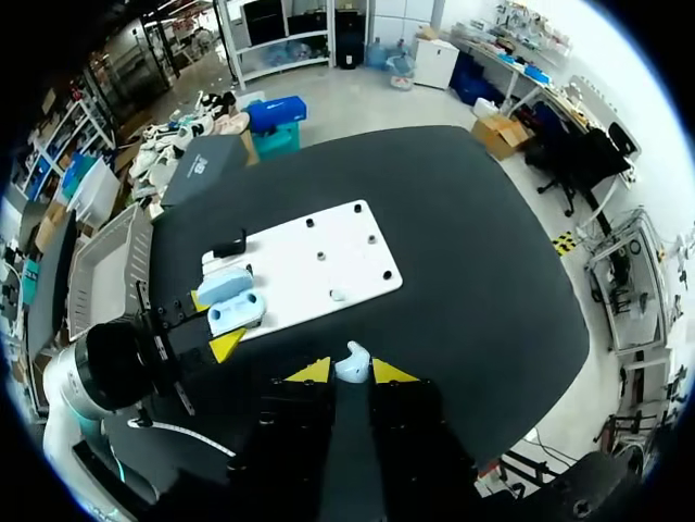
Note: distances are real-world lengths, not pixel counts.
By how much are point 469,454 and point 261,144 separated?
1.47 m

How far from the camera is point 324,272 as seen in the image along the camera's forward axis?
0.33 meters

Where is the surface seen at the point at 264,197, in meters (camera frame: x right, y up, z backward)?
(-0.162, 0.139, -0.384)

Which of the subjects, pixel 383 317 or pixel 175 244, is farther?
pixel 175 244

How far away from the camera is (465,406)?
0.902 ft

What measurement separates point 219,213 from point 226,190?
57 millimetres

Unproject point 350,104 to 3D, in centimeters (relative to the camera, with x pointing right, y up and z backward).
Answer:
(-1.9, 154.1, -169.3)

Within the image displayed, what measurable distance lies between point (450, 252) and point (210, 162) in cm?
75.2

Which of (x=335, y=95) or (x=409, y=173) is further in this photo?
(x=335, y=95)

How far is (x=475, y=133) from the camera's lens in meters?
1.51

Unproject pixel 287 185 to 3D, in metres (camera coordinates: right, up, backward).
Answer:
(-0.121, 0.163, -0.393)

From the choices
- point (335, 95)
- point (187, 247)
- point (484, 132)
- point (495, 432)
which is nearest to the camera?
point (495, 432)

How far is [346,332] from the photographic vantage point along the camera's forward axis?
0.31m

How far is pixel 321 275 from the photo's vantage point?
1.075 ft

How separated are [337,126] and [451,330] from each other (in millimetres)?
1799

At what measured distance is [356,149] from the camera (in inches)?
16.82

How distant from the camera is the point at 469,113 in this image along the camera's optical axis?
1743mm

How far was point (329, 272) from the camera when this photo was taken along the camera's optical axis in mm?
329

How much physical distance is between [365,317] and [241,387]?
0.698 ft

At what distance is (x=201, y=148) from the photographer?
59.6cm

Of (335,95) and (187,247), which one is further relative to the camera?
(335,95)

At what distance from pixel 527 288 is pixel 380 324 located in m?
0.29

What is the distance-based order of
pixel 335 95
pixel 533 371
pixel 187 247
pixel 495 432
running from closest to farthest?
pixel 495 432 → pixel 533 371 → pixel 187 247 → pixel 335 95
